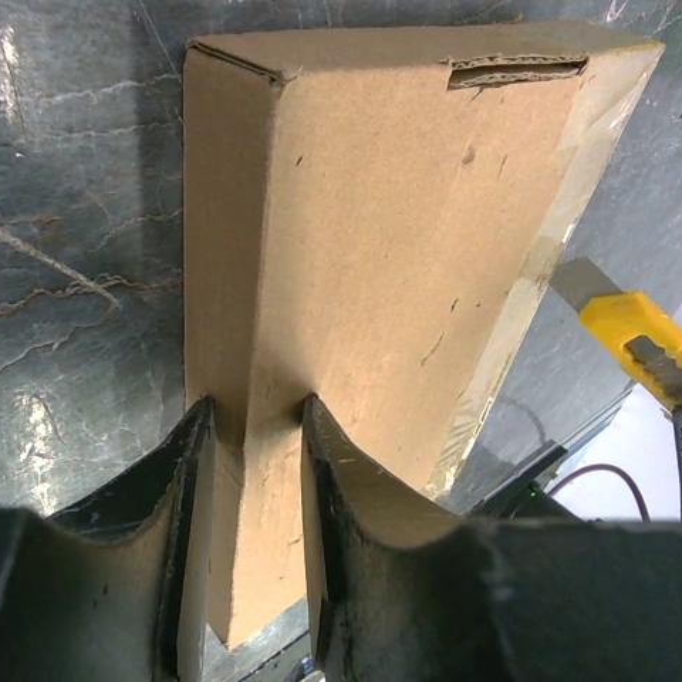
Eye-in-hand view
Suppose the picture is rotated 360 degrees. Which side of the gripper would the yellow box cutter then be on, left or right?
Right.

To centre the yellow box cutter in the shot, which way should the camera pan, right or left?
Right.

